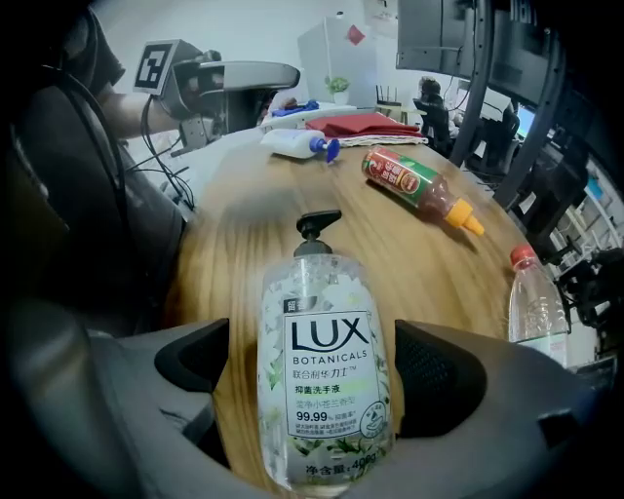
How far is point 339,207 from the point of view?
0.198m

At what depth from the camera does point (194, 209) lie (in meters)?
0.262

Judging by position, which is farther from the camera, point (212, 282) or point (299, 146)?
point (299, 146)

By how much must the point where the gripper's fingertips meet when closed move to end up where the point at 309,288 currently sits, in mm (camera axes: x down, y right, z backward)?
(-31, 6, 28)

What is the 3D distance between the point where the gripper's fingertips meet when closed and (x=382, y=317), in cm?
6.9

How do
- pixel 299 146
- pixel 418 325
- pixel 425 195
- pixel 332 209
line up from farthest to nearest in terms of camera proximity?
pixel 299 146 > pixel 332 209 > pixel 425 195 > pixel 418 325

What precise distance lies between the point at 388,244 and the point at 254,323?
0.529 ft

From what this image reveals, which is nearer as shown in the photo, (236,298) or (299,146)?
(236,298)

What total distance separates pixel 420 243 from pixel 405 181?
0.078m

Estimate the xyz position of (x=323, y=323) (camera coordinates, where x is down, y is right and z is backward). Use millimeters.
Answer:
(37, 6, -69)

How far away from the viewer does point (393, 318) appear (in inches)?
4.38

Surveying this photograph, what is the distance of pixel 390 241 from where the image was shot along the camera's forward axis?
0.155m

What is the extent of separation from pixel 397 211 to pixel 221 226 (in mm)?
261

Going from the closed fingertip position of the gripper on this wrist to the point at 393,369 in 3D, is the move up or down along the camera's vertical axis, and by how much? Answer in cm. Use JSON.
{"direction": "down", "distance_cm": 5.5}

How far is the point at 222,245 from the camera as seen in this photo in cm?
18.8

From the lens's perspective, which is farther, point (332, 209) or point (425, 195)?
point (332, 209)

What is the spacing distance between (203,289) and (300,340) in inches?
6.03

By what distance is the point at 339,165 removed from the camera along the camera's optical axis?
269mm

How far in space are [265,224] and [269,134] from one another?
279 mm

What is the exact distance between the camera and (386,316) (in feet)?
0.372

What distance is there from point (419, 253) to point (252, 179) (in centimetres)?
32.5

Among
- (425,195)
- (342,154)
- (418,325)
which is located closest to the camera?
(418,325)

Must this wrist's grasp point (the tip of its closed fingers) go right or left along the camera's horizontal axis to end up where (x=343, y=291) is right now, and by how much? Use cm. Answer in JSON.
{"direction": "right", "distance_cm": 2.5}

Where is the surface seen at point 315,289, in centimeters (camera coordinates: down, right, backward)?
(2.2, 0.2, -7.8)

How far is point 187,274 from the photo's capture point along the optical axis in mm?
168

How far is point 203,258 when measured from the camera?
0.588 ft

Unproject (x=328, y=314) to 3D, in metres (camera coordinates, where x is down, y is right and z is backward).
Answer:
(0.033, 0.008, -0.071)
